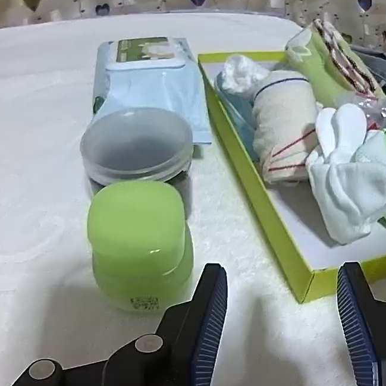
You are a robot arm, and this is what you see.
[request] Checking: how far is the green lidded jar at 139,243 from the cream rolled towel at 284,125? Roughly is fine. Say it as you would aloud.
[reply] One hundred twenty-eight millimetres
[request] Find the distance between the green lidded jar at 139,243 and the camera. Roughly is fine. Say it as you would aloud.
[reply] One hundred sixty-two millimetres
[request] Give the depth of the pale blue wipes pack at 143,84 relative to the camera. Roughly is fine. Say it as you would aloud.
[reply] Two hundred sixty-one millimetres
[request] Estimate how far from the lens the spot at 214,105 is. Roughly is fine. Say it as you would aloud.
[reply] Three hundred seven millimetres
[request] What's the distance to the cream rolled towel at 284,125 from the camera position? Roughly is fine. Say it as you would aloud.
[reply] Two hundred thirty-two millimetres
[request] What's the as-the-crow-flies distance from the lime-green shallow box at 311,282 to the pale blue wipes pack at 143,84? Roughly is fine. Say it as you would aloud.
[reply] One hundred seventy-nine millimetres
